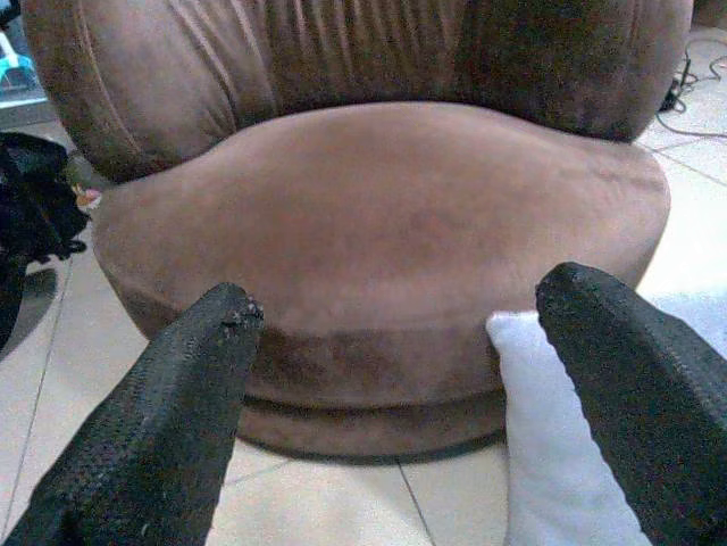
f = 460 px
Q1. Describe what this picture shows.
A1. A rounded brown sofa chair stands indoors, with two dark textured gripper fingers in the foreground and a white, pillow-like object at the lower right.

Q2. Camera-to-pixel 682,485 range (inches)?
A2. 2.4 inches

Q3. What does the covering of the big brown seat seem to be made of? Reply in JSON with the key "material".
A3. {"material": "soft, suede-like fabric"}

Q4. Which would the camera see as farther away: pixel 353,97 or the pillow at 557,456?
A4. pixel 353,97

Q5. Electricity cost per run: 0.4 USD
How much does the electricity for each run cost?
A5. The electricity costs 0.4 USD per run.

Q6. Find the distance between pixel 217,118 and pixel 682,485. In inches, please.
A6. 31.0 inches

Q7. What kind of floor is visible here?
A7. The floor is covered in pale tiles.

